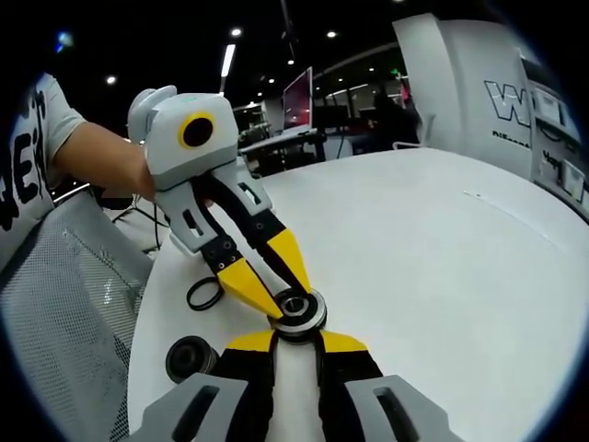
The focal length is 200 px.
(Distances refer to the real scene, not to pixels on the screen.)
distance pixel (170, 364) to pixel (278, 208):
290 millimetres
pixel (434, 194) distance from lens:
288 millimetres
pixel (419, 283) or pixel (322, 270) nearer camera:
pixel (419, 283)
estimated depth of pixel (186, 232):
120 millimetres
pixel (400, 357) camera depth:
94 millimetres
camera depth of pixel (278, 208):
341 millimetres
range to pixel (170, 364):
92 millimetres
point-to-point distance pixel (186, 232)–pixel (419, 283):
190 millimetres
